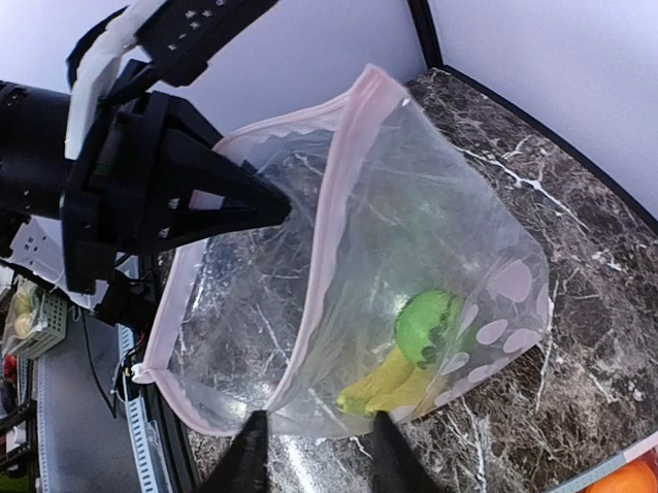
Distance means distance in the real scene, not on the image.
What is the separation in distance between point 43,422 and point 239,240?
0.828m

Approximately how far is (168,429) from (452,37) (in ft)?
2.803

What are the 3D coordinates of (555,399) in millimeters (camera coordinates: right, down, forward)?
(244, 164, 302)

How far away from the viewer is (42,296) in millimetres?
640

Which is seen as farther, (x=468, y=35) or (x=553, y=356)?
(x=468, y=35)

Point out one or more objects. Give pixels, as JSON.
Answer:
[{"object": "zipper", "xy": [334, 221]}, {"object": "yellow banana", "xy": [386, 383]}]

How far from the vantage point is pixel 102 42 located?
7.7cm

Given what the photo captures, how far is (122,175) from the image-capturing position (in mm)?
103

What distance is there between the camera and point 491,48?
50.2 cm

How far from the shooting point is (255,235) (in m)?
0.199

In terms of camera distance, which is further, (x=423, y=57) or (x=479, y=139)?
(x=423, y=57)

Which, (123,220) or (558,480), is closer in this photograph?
(123,220)

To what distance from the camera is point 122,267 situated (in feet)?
2.242

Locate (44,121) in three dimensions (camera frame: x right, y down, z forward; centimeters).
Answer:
(-10.9, -4.8, 9.9)

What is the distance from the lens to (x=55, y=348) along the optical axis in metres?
0.673

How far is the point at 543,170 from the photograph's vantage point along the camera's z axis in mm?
442

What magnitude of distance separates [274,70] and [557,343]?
612mm

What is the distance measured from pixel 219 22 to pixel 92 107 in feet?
0.175
